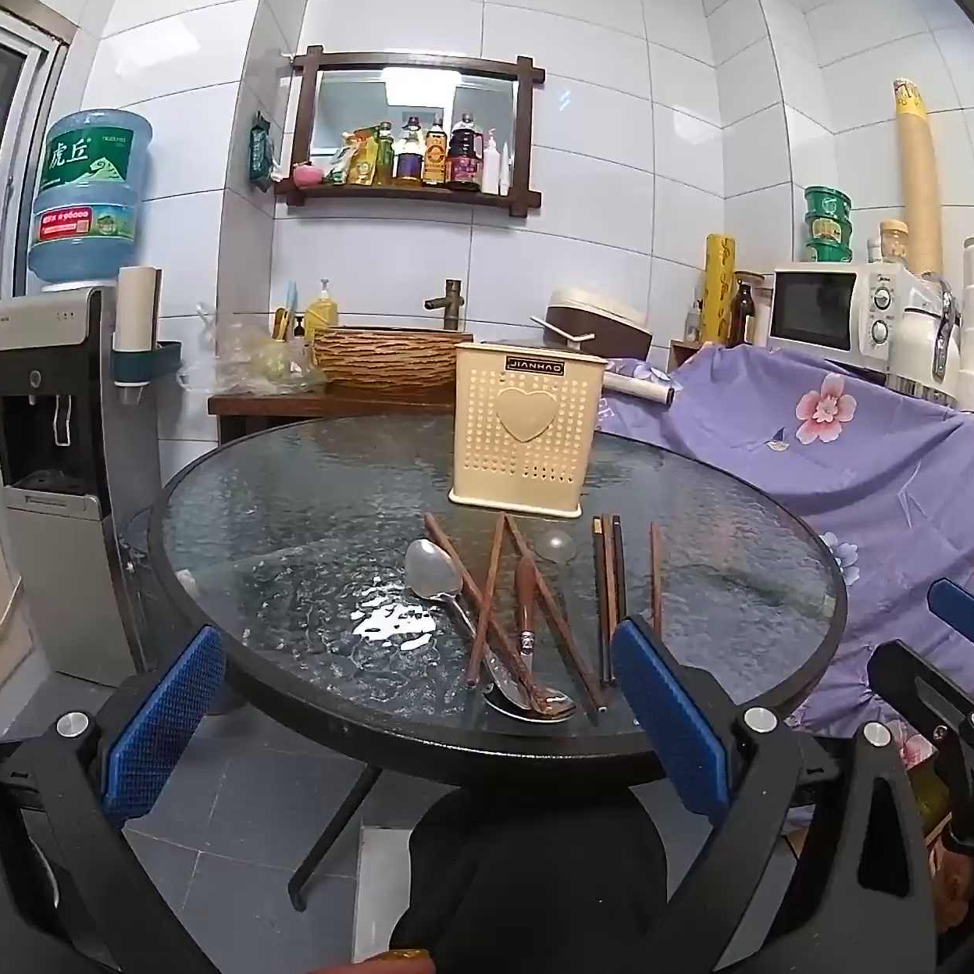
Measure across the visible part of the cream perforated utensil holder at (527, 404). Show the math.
Real size ≈ 13.1 cm
Edge pixels: (455, 421), (592, 437)
Size in the image = √((592 - 455)² + (437 - 421)²) = 138 px
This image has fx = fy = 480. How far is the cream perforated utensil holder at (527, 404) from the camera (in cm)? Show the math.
Distance from the camera = focal length × real size / size in the image = 480 × 13.1 / 138 = 45.6 cm
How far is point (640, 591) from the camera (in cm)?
33.0
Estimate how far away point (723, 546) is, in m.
0.407
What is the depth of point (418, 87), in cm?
111.1
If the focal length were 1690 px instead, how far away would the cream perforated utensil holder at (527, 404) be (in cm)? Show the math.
Distance from the camera = focal length × real size / size in the image = 1690 × 13.1 / 138 = 160.4 cm
